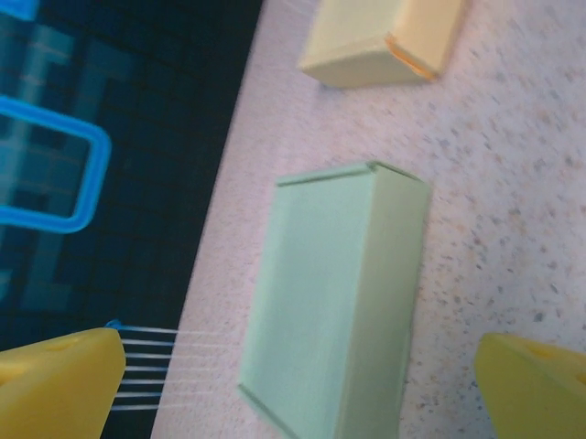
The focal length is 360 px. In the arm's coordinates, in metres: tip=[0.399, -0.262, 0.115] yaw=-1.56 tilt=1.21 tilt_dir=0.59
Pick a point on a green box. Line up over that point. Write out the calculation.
Green box: at (339, 311)
Where the gripper would land: (507, 363)
Offset right in the image ~ -0.056 m
Offset up in the image ~ 0.025 m
Image right, in the arm's axes = (cos(yaw), sin(yaw)) = (cos(-1.56), sin(-1.56)) = (0.011, -1.000)
Image up, in the arm's axes = (-sin(yaw), cos(yaw)) = (1.000, 0.011)
Move = offset right * image right + offset up * image up = -0.056 * (0.011, -1.000) + 0.025 * (1.000, 0.011) = (0.024, 0.056) m
New position = tip + move = (0.399, -0.262) + (0.024, 0.056) = (0.423, -0.206) m
Distance to move = sqrt(0.024**2 + 0.056**2) = 0.061 m
Lined up before moving (within 0.02 m)? 0.061 >= 0.02, so no
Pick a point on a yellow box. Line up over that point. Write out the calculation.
Yellow box: at (380, 41)
Where the gripper would land: (507, 363)
Offset right in the image ~ -0.005 m
Offset up in the image ~ 0.161 m
Image right, in the arm's axes = (cos(yaw), sin(yaw)) = (cos(-1.56), sin(-1.56)) = (0.011, -1.000)
Image up, in the arm's axes = (-sin(yaw), cos(yaw)) = (1.000, 0.011)
Move = offset right * image right + offset up * image up = -0.005 * (0.011, -1.000) + 0.161 * (1.000, 0.011) = (0.161, 0.007) m
New position = tip + move = (0.399, -0.262) + (0.161, 0.007) = (0.560, -0.255) m
Distance to move = sqrt(0.161**2 + 0.007**2) = 0.161 m
Lined up before moving (within 0.02 m)? 0.161 >= 0.02, so no
